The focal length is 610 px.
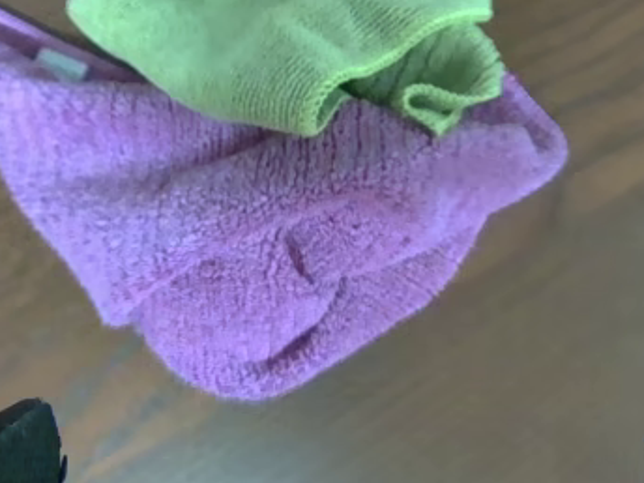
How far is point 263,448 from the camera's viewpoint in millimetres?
241

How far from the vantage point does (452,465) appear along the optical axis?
24.1 centimetres

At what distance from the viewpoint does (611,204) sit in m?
0.25

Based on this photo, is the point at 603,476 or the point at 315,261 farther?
the point at 603,476

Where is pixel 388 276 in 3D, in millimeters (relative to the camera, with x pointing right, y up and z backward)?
(24, -12, -218)

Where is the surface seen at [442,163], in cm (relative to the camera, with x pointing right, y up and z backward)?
(4.1, 2.6, -20.2)

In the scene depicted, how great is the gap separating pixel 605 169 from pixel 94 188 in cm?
20.1

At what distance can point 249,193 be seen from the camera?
19.4 cm

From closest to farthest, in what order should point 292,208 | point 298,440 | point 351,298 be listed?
point 292,208
point 351,298
point 298,440

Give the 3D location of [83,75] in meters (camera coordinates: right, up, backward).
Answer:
(-0.095, 0.066, -0.243)

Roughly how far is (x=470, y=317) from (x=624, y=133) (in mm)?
102

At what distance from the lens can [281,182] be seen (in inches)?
7.66

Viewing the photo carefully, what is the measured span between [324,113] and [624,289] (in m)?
0.15

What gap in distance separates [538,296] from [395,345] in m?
0.06

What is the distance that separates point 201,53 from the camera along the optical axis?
199 mm

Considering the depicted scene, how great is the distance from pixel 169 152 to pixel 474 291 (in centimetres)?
13.0

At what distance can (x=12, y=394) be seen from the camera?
24.1 centimetres

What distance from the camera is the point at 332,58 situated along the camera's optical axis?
0.19m

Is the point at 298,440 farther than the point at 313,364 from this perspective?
Yes

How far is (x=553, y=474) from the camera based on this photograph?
0.24 meters

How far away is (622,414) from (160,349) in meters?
0.18

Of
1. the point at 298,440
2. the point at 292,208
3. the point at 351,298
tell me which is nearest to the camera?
the point at 292,208

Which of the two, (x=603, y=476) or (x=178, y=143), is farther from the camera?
(x=603, y=476)
